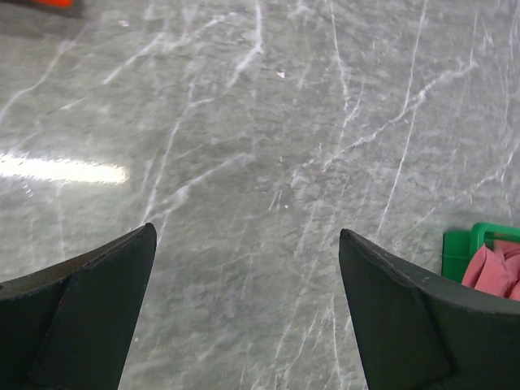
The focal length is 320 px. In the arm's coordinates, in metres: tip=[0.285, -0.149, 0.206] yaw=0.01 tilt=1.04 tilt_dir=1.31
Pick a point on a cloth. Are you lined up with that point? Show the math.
Cloth: at (493, 270)
Where the gripper would land if lowered straight down: (176, 231)
Gap right in the picture ≈ 0.376 m
Gap up in the picture ≈ -0.044 m
Picture right, in the arm's axes = (cos(yaw), sin(yaw)) = (cos(0.01), sin(0.01)) = (1.000, 0.010)
Picture up, in the arm's axes = (-sin(yaw), cos(yaw)) = (-0.010, 1.000)
Move = gap right × picture right + gap up × picture up = 0.376 × (1.000, 0.010) + (-0.044) × (-0.010, 1.000) = (0.376, -0.040) m
New position = tip + move = (0.285, -0.149) + (0.376, -0.040) = (0.661, -0.189) m
Length of the move = √(0.376² + (-0.040)²) = 0.378 m
Lined up (within 0.02 m)? 0.378 ≥ 0.02, so no
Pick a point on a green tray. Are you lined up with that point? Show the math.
Green tray: at (461, 244)
Where the gripper would land if lowered straight down: (176, 231)
Gap right in the picture ≈ 0.385 m
Gap up in the picture ≈ -0.014 m
Picture right, in the arm's axes = (cos(yaw), sin(yaw)) = (cos(0.01), sin(0.01)) = (1.000, 0.010)
Picture up, in the arm's axes = (-sin(yaw), cos(yaw)) = (-0.010, 1.000)
Move = gap right × picture right + gap up × picture up = 0.385 × (1.000, 0.010) + (-0.014) × (-0.010, 1.000) = (0.385, -0.010) m
New position = tip + move = (0.285, -0.149) + (0.385, -0.010) = (0.670, -0.159) m
Length of the move = √(0.385² + (-0.010)²) = 0.385 m
Lined up (within 0.02 m)? 0.385 ≥ 0.02, so no
